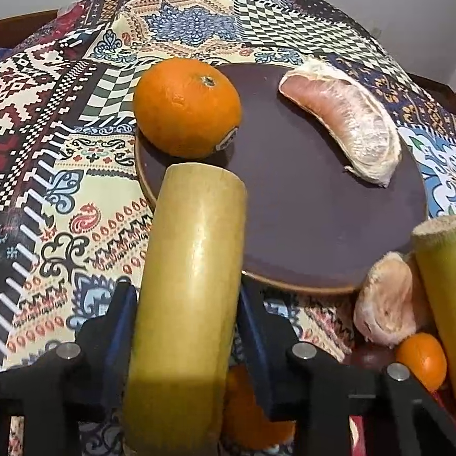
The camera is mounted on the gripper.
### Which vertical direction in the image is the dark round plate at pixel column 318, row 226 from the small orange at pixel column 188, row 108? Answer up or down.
Down.

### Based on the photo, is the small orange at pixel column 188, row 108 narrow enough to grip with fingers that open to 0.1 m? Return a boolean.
True

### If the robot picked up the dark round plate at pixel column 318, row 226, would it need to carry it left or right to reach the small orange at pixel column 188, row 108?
Left.

